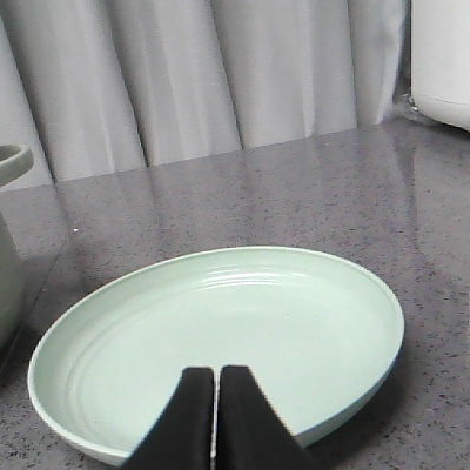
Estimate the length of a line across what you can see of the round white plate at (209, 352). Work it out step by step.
True size ≈ 19.1 cm
Edge pixels: (28, 370), (402, 333)
Size in pixels = √((402 - 28)² + (370 - 333)²) = 376 px
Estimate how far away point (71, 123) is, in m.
0.765
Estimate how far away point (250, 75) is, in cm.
75.3
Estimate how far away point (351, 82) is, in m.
0.751
